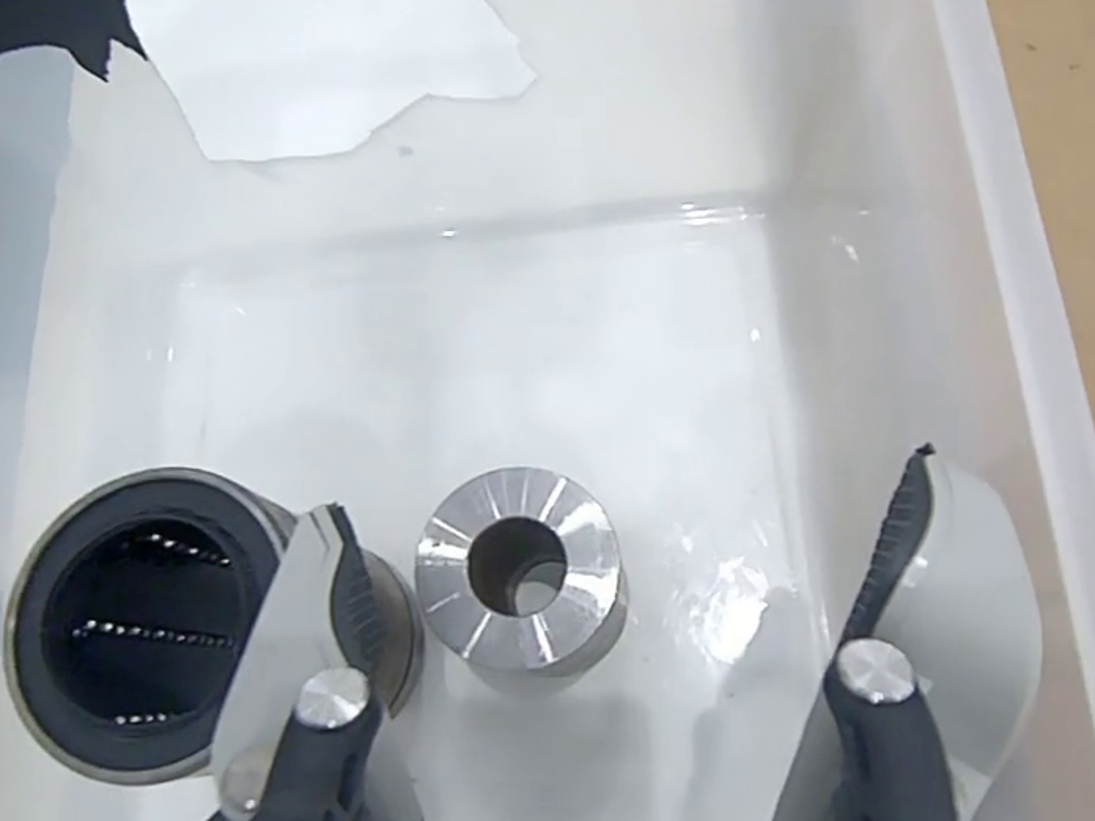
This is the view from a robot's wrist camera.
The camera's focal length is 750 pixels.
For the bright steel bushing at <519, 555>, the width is 3.8 centimeters.
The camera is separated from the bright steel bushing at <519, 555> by 14.8 centimeters.
